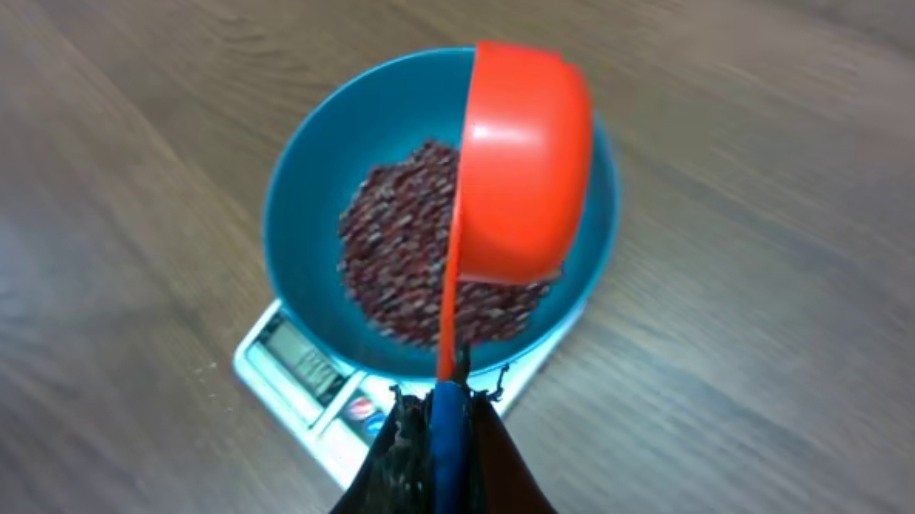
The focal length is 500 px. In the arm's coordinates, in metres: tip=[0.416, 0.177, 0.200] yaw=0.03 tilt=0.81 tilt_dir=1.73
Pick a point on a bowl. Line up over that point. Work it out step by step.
Bowl: at (289, 219)
Going straight down, the gripper lands at: (509, 433)
Gap right in the picture ≈ -0.106 m
Gap up in the picture ≈ 0.101 m
Picture right, in the arm's axes = (cos(yaw), sin(yaw)) = (cos(0.03), sin(0.03)) = (1.000, 0.030)
Picture up, in the arm's axes = (-sin(yaw), cos(yaw)) = (-0.030, 1.000)
Move = gap right × picture right + gap up × picture up = -0.106 × (1.000, 0.030) + 0.101 × (-0.030, 1.000) = (-0.109, 0.098) m
Target = tip + move = (0.416, 0.177) + (-0.109, 0.098) = (0.307, 0.275) m
Distance to move = √((-0.109)² + 0.098²) = 0.147 m
Lined up before the move (within 0.02 m)? 0.147 ≥ 0.02, so no
